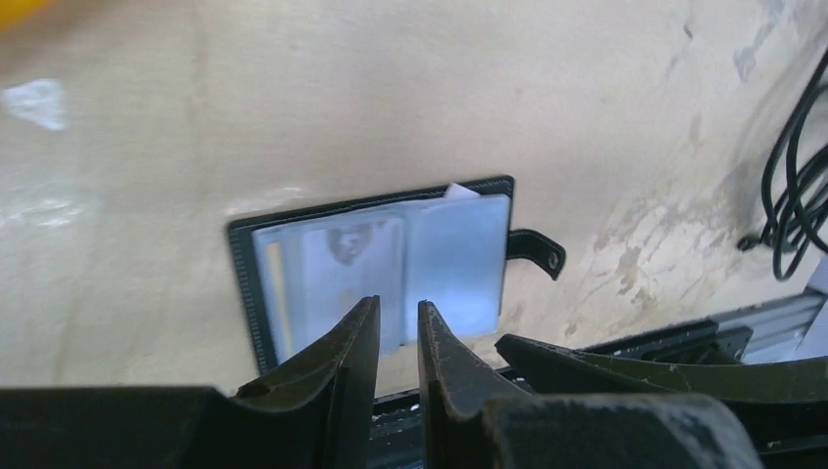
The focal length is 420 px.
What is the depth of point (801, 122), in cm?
36.4
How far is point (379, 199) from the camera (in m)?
0.22
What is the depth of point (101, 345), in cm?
18.7
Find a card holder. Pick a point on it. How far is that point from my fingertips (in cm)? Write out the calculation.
Where the fingertips would meet: at (397, 307), depth ≈ 14.8 cm
Card holder: at (452, 234), depth ≈ 23.8 cm
Forward = object depth − fingertip depth = 23.8 − 14.8 = 9.0 cm
Right of the fingertips ≈ 2.6 cm
Down from the fingertips ≈ -2.7 cm
Straight-line distance = √(forward² + right² + down²) = √(9.0² + 2.6² + (-2.7)²) = 9.7 cm
